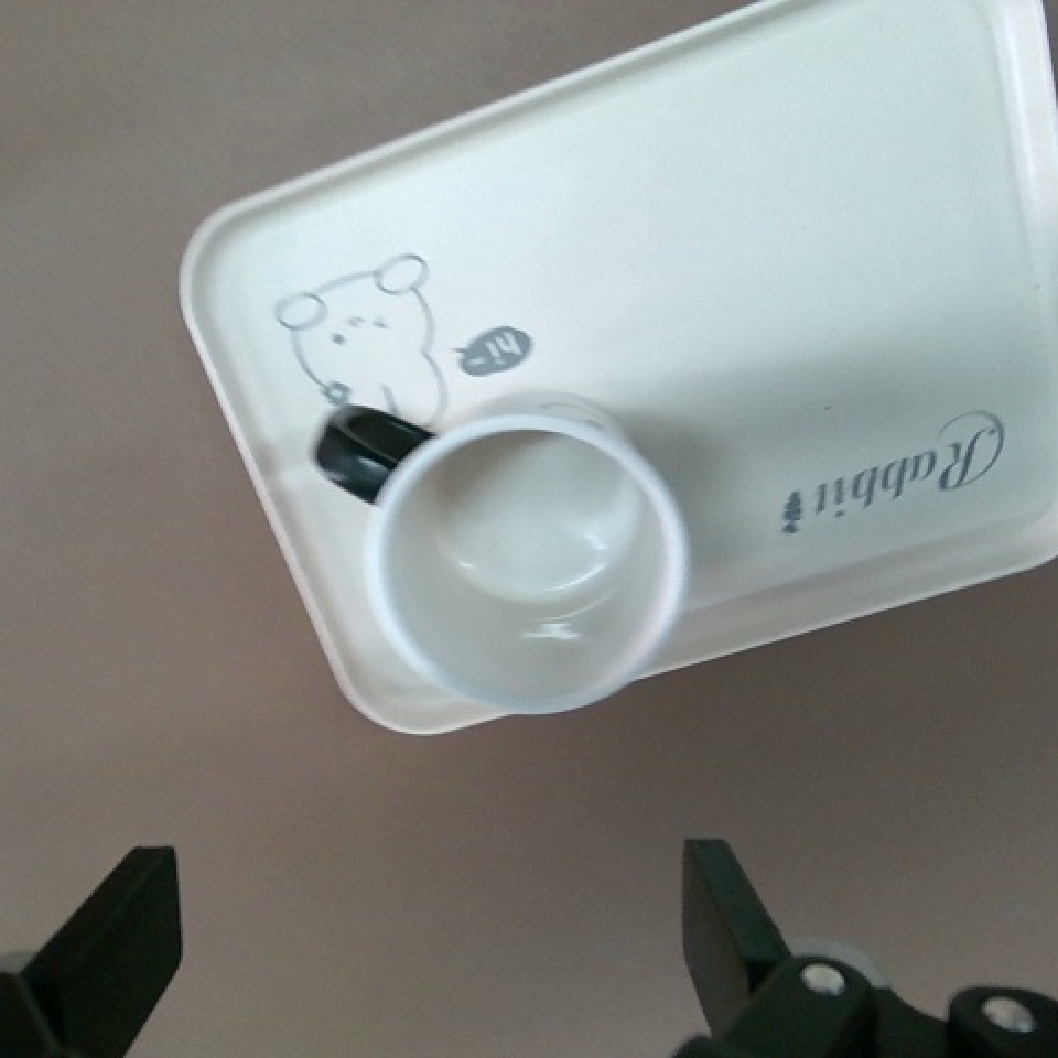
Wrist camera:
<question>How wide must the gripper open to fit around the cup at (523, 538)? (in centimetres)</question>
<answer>9.6 cm.</answer>
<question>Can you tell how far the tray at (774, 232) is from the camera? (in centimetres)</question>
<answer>30.3 cm.</answer>
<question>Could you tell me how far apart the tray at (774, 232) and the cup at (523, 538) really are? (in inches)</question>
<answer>5.7 in.</answer>
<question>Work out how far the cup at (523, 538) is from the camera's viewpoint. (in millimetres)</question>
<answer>341 mm.</answer>
